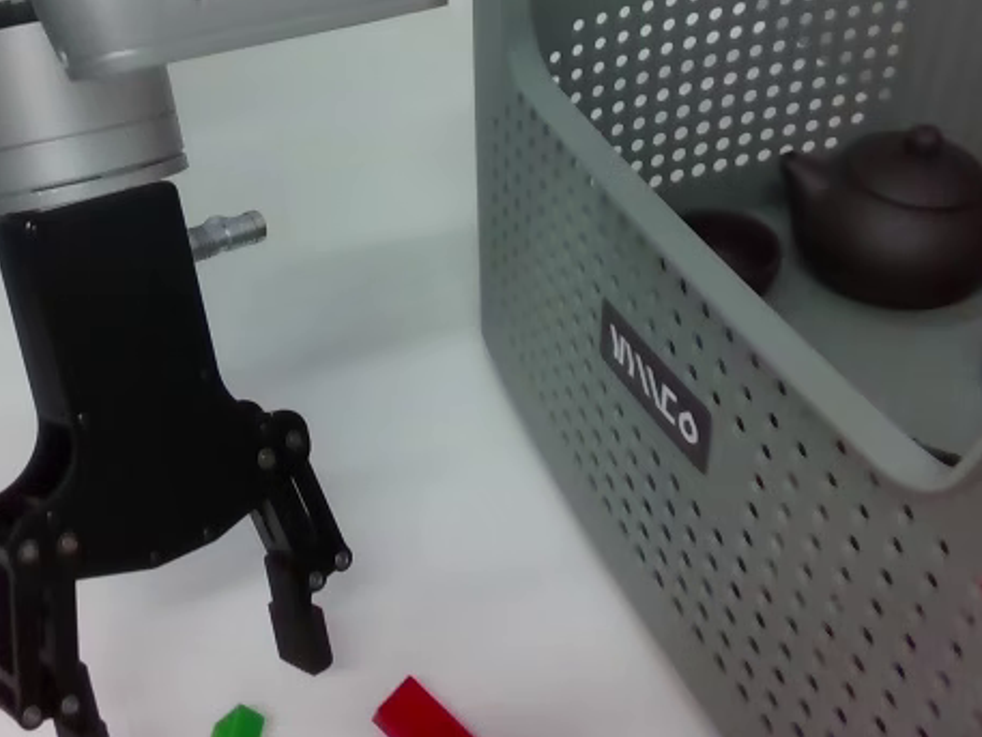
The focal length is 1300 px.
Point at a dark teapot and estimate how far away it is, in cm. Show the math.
Pixel: (901, 211)
Edges: (877, 132), (920, 309)
Apparent size = √((920 − 877)² + (309 − 132)²) = 182 px
Real size ≈ 7.3 cm
Depth = focal length × real size ÷ apparent size = 1300 × 7.3 ÷ 182 = 52.1 cm
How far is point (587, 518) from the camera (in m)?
0.436
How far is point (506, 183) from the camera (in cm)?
44.0
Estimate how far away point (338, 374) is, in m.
0.518
